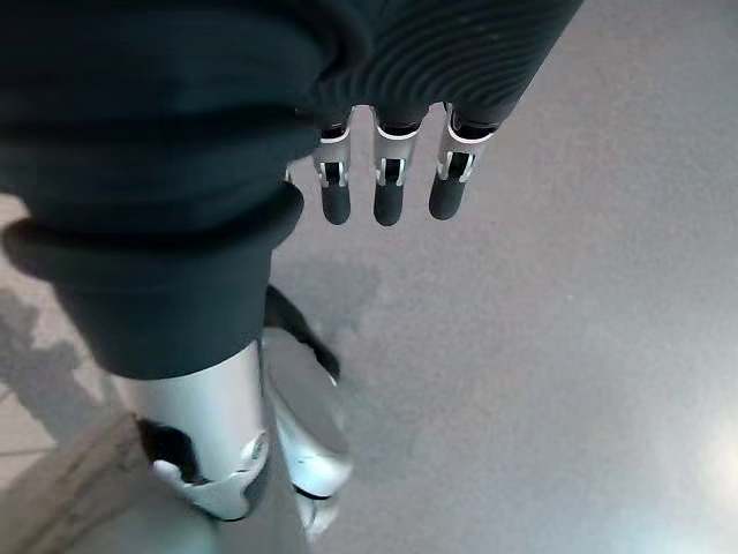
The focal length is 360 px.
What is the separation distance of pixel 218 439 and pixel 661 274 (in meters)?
0.658

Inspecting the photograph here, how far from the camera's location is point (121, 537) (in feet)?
0.368

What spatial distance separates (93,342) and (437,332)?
473 millimetres

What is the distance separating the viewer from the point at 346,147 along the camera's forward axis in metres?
0.155

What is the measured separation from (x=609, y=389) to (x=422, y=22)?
605 millimetres

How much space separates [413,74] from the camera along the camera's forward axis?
0.084 m

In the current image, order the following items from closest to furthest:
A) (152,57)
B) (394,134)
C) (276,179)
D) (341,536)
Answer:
(152,57) < (276,179) < (394,134) < (341,536)

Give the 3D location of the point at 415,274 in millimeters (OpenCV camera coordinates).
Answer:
(92, -28, 514)

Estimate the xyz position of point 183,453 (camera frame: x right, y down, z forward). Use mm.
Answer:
(-44, 42, 96)

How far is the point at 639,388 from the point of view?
0.524 metres

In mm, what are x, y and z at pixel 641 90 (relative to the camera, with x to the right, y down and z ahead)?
(436, -304, 543)

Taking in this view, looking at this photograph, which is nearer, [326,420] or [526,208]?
[326,420]

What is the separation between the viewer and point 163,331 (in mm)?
72

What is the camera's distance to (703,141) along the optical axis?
54.5 cm

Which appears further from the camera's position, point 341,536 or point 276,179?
point 341,536

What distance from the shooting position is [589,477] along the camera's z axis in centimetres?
51.5

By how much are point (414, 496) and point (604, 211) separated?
0.488 meters

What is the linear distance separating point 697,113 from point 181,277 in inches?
30.89

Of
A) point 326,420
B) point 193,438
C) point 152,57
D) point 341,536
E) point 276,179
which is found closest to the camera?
point 152,57

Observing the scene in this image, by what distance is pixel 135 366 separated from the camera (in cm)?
7.7

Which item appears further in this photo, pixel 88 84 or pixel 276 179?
pixel 276 179

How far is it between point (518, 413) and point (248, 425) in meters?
0.506

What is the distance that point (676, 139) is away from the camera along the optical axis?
0.543 m
